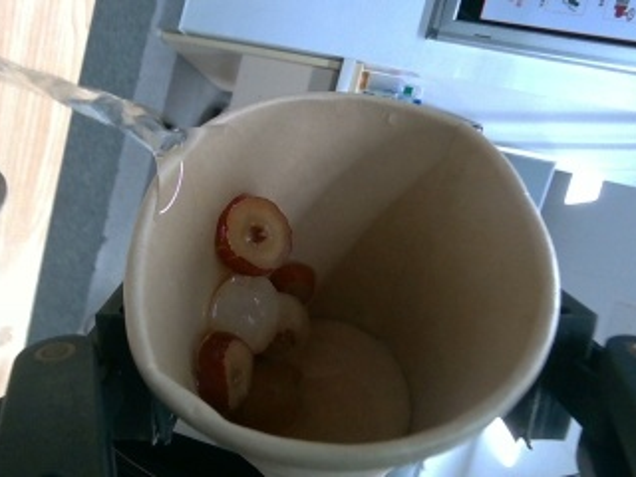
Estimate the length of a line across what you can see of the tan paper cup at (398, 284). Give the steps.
Real size ≈ 6.9 cm
Endpoints: (126, 284), (557, 284)
Apparent size = 557 − 126 = 431 px
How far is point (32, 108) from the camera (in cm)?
40.0
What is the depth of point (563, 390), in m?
0.073
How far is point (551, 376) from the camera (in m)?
0.074
